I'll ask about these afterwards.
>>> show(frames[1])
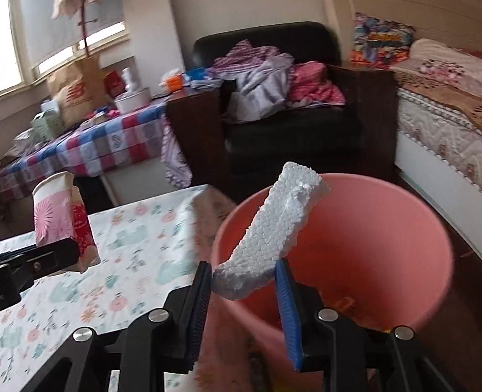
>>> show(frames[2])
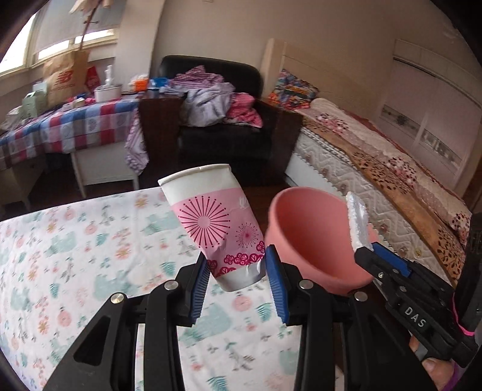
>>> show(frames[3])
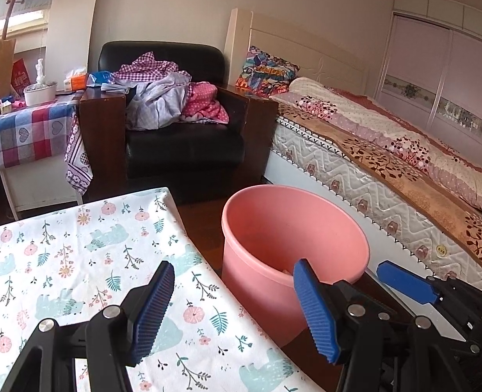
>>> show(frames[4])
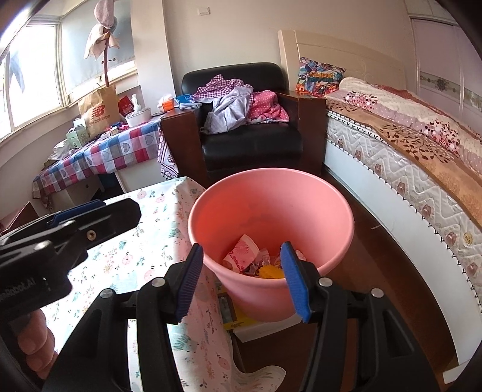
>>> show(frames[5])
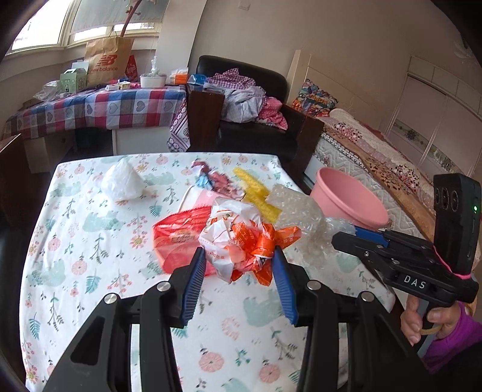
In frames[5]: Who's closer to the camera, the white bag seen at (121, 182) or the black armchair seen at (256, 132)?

The white bag.

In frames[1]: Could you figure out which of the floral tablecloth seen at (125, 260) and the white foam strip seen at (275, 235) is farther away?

The floral tablecloth.

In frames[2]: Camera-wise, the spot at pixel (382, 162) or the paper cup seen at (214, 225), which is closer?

The paper cup seen at (214, 225).

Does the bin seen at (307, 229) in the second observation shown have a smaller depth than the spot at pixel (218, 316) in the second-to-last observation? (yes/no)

No.

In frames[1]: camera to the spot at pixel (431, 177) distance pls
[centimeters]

80.3 centimetres.

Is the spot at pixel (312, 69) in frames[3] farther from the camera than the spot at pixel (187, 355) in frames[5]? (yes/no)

Yes.

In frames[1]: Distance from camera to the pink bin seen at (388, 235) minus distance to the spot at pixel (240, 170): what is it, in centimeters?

-71.8 centimetres.

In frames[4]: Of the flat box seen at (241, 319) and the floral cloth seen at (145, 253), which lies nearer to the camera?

The floral cloth.

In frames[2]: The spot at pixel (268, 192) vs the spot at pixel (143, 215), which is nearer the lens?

The spot at pixel (143, 215).

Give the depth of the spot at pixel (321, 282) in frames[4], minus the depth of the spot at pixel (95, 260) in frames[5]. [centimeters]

-9.1 centimetres.

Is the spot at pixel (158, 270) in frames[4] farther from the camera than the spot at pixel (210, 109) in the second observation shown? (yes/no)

No.

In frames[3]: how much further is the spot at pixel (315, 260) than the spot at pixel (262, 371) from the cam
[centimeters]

25.7 centimetres.

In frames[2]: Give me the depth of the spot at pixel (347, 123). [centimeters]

106.0 centimetres.

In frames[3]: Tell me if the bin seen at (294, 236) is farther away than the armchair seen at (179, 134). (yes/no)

No.

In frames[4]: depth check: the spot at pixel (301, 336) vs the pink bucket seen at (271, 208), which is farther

The spot at pixel (301, 336).

